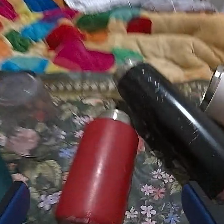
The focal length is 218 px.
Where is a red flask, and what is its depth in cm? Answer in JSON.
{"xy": [99, 174], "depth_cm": 17.7}
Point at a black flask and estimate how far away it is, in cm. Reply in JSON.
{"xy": [179, 124], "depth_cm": 22.4}
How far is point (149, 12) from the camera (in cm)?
66.0
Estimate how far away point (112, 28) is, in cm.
64.6
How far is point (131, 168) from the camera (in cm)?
20.3
